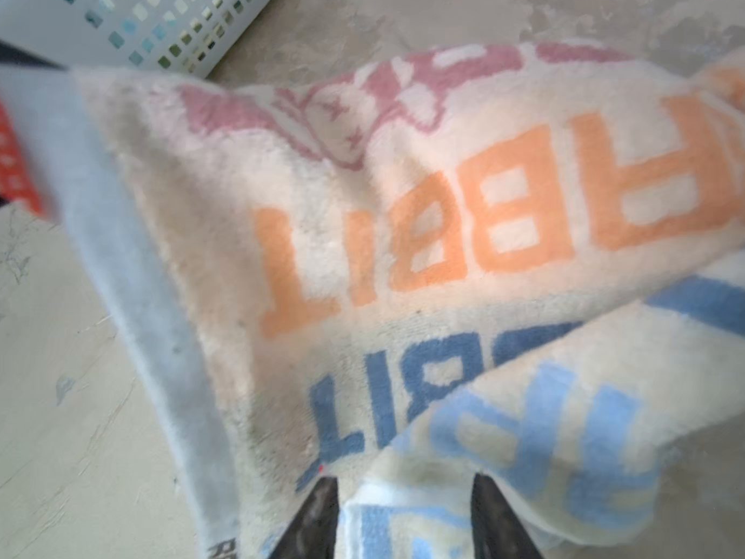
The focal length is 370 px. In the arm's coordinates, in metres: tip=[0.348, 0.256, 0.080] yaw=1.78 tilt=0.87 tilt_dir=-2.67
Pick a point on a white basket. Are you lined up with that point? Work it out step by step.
White basket: pixel (155, 22)
Spot straight below the gripper: (428, 489)
Offset right in the image ≈ -0.156 m
Offset up in the image ≈ 0.240 m
Image right, in the arm's axes = (cos(yaw), sin(yaw)) = (cos(1.78), sin(1.78)) = (-0.208, 0.978)
Image up, in the arm's axes = (-sin(yaw), cos(yaw)) = (-0.978, -0.208)
Move = offset right × image right + offset up × image up = -0.156 × (-0.208, 0.978) + 0.240 × (-0.978, -0.208) = (-0.202, -0.202) m
New position = tip + move = (0.348, 0.256) + (-0.202, -0.202) = (0.146, 0.054) m
Distance to move = √((-0.202)² + (-0.202)²) = 0.286 m
Lined up (within 0.02 m)? 0.286 ≥ 0.02, so no
